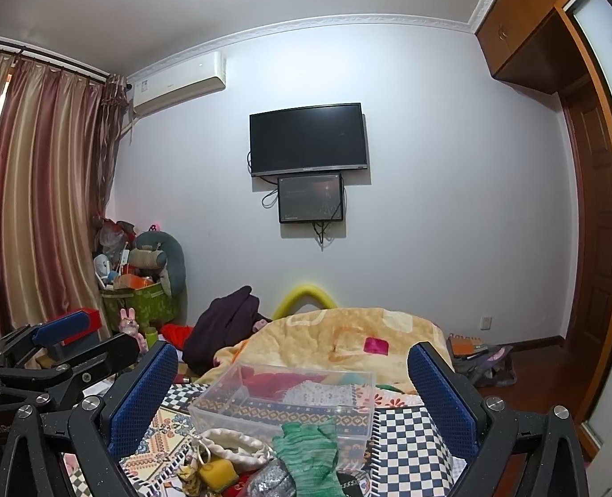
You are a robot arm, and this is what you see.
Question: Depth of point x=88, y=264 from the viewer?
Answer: ~1.52 metres

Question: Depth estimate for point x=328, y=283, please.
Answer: ~1.77 metres

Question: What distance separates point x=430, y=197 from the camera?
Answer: ~1.60 metres

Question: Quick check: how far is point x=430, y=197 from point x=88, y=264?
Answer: ~2.38 metres

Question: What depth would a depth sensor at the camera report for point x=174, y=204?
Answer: ~1.89 metres

